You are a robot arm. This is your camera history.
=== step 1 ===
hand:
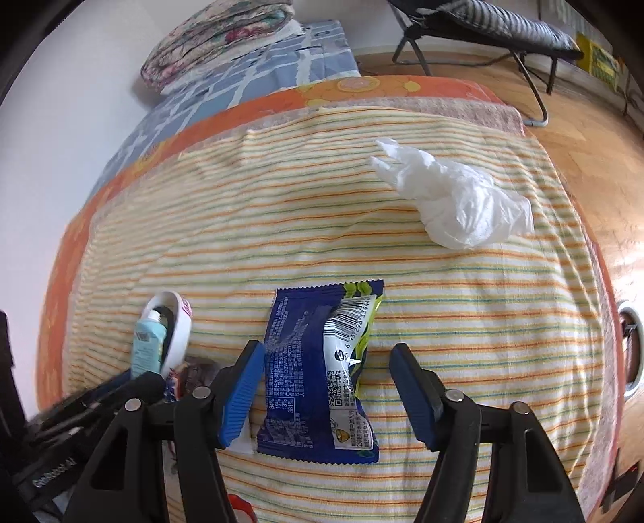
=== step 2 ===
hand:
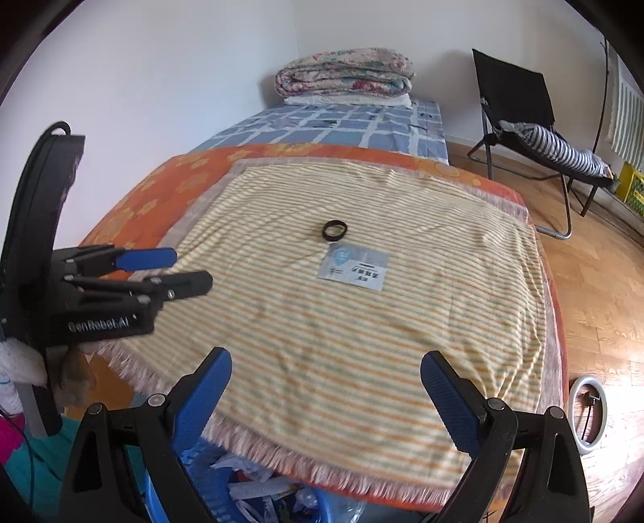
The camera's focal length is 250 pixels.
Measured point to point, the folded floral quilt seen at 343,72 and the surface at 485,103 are 77 cm apart.
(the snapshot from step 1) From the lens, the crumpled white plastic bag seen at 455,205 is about 11 cm away.
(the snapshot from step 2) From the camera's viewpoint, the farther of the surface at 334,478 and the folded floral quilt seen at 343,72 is the folded floral quilt seen at 343,72.
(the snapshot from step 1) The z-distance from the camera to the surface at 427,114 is 18 cm.
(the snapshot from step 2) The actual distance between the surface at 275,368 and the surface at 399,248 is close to 21 cm.
